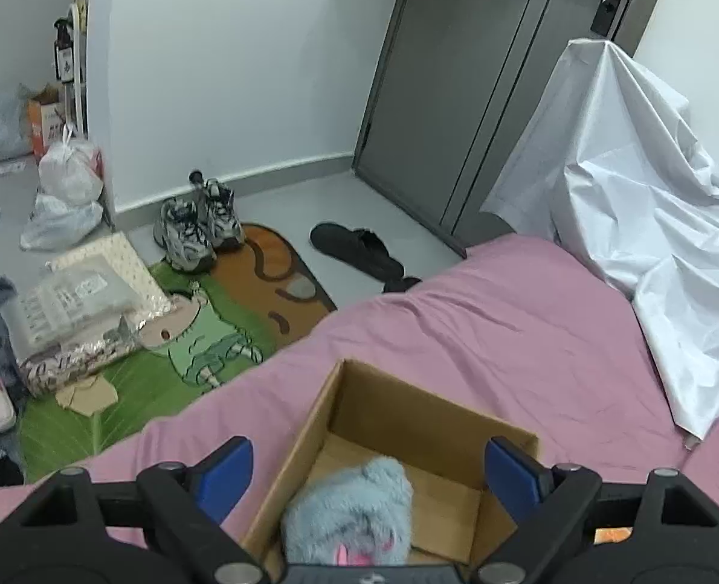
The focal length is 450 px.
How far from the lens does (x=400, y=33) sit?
4.369ft

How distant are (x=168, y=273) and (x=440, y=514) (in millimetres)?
964

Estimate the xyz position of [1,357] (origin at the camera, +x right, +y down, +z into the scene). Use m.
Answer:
(-0.793, 0.119, 0.754)

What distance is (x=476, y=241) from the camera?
1.391 m

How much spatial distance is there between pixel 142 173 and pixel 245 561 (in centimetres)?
127.6

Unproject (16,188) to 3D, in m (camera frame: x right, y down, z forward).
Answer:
(-1.192, -0.395, 1.205)

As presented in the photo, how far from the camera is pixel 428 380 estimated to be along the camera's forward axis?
0.421 metres

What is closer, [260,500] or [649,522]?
[649,522]

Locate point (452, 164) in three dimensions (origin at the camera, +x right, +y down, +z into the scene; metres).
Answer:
(0.289, -0.407, 1.367)

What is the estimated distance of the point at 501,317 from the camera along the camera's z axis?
0.510 metres

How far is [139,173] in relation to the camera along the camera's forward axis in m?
1.118

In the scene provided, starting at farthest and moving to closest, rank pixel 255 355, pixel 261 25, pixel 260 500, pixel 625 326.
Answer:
1. pixel 261 25
2. pixel 255 355
3. pixel 625 326
4. pixel 260 500

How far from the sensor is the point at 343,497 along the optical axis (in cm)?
25.4

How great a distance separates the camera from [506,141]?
1196 millimetres

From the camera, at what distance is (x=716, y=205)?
27.70 inches

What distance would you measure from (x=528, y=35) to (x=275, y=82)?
733 millimetres

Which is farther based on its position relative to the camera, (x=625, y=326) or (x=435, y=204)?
(x=435, y=204)

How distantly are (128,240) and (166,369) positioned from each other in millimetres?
449

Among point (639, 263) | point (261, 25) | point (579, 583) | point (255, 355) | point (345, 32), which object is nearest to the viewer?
point (579, 583)

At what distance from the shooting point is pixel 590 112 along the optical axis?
0.615 m

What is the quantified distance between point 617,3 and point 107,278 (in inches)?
55.59

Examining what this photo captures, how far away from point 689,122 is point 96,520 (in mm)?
1149

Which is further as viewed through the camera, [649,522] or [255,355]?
[255,355]
